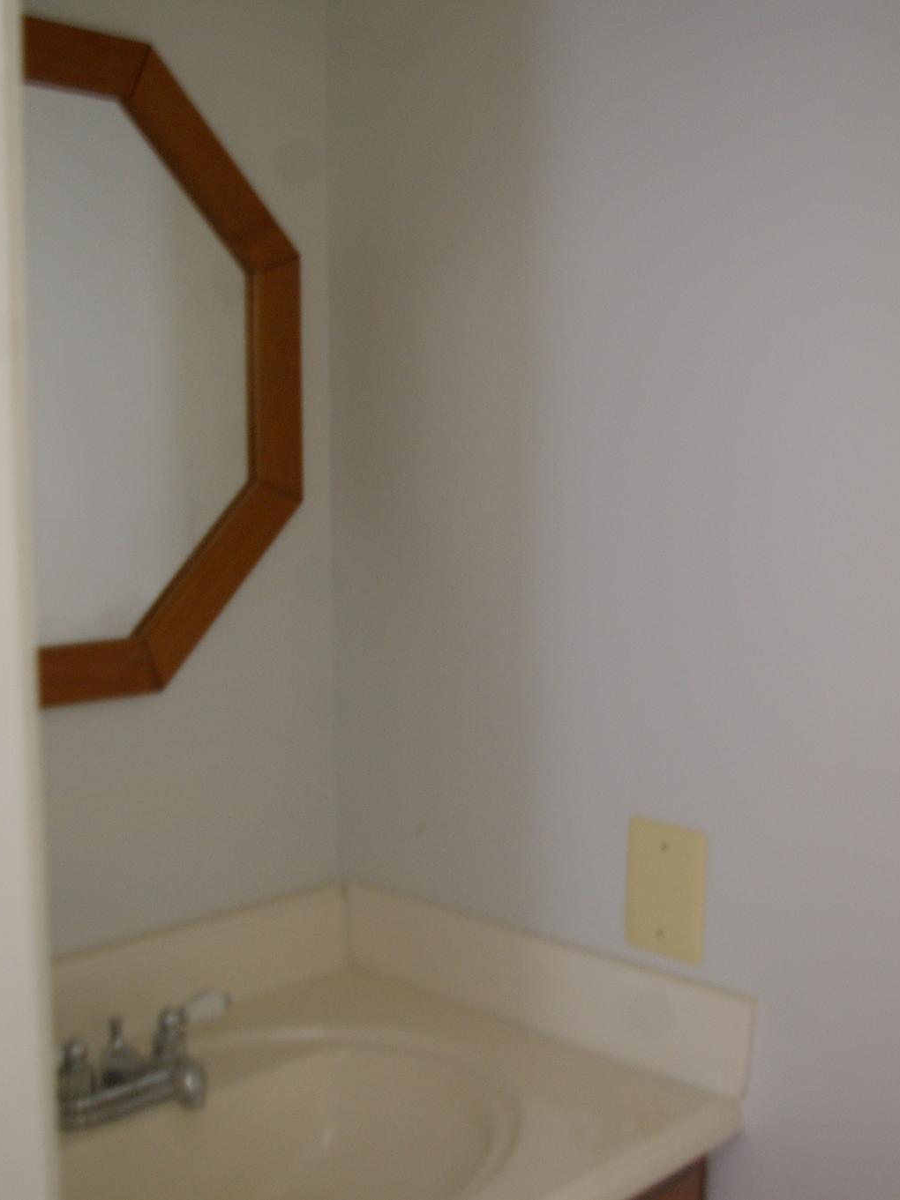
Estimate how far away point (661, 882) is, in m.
1.27
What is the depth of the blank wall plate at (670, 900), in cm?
127.4
